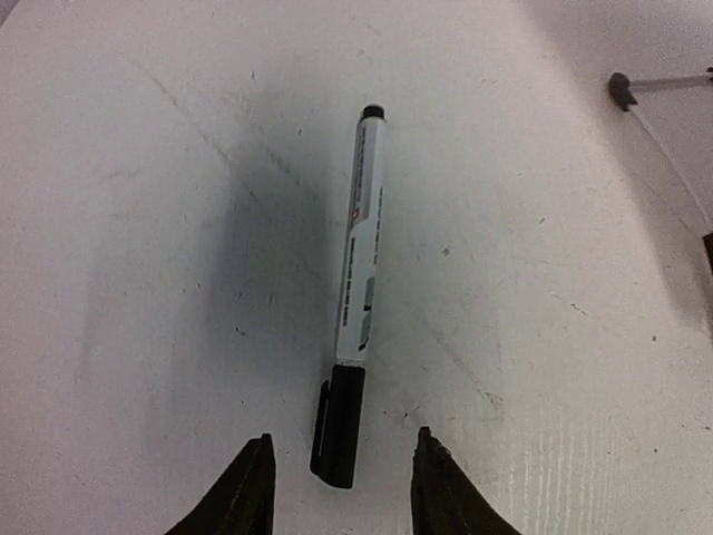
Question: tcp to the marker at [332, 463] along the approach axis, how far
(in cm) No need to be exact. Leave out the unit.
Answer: 1

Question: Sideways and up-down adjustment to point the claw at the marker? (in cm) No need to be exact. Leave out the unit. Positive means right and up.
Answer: (-1, -2)

